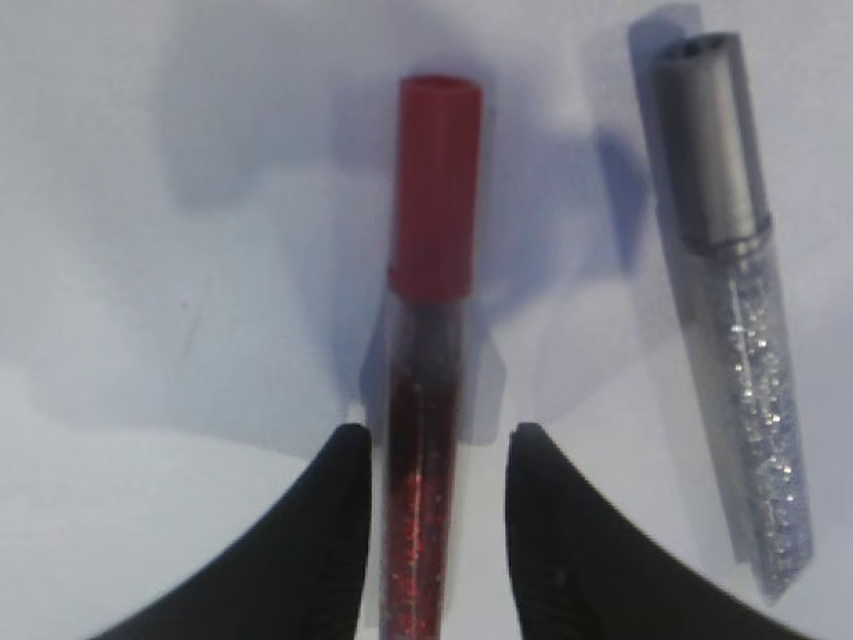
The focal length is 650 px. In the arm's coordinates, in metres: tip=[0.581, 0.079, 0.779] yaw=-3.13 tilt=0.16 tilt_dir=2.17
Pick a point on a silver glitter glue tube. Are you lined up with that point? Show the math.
Silver glitter glue tube: pixel (700, 74)
Spot straight below the gripper: (438, 470)
Offset right in the picture ≈ 0.037 m
Offset up in the picture ≈ 0.069 m
Picture right, in the arm's axes = (cos(yaw), sin(yaw)) = (cos(-3.13), sin(-3.13)) = (-1.000, -0.012)
Picture up, in the arm's axes = (-sin(yaw), cos(yaw)) = (0.012, -1.000)
Move = offset right × picture right + offset up × picture up = 0.037 × (-1.000, -0.012) + 0.069 × (0.012, -1.000) = (-0.036, -0.069) m
New position = tip + move = (0.581, 0.079) + (-0.036, -0.069) = (0.545, 0.010) m
Distance to move = √((-0.036)² + (-0.069)²) = 0.078 m
Lined up (within 0.02 m)? 0.078 ≥ 0.02, so no
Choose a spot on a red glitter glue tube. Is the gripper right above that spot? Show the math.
Red glitter glue tube: pixel (440, 107)
Spot straight below the gripper: (438, 470)
Offset right in the picture ≈ 0.000 m
Offset up in the picture ≈ 0.065 m
Picture right, in the arm's axes = (cos(yaw), sin(yaw)) = (cos(-3.13), sin(-3.13)) = (-1.000, -0.012)
Picture up, in the arm's axes = (-sin(yaw), cos(yaw)) = (0.012, -1.000)
Move = offset right × picture right + offset up × picture up = 0.000 × (-1.000, -0.012) + 0.065 × (0.012, -1.000) = (0.001, -0.065) m
New position = tip + move = (0.581, 0.079) + (0.001, -0.065) = (0.582, 0.014) m
Distance to move = √(0.001² + (-0.065)²) = 0.065 m
Lined up (within 0.02 m)? 0.065 ≥ 0.02, so no
